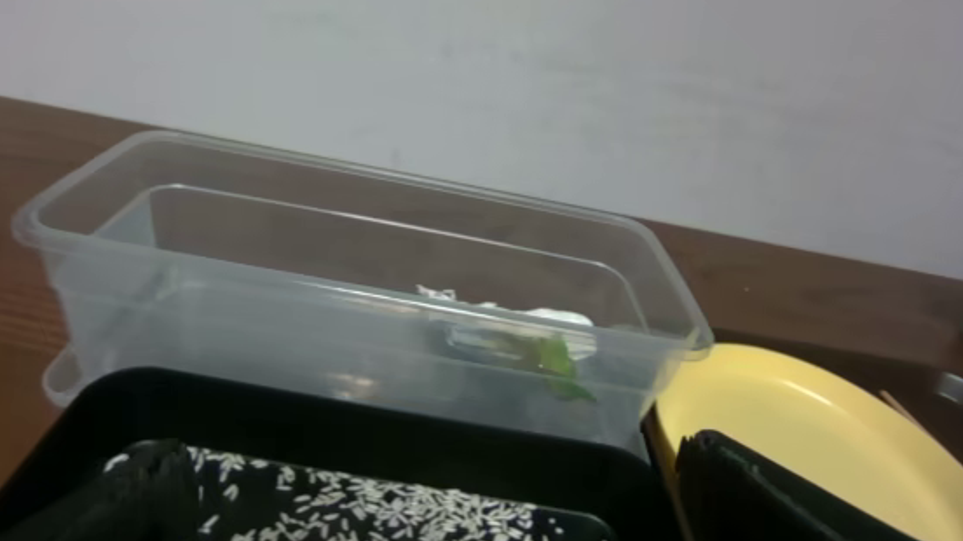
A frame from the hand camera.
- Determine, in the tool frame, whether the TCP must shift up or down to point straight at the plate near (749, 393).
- down
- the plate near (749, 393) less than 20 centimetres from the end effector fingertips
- no
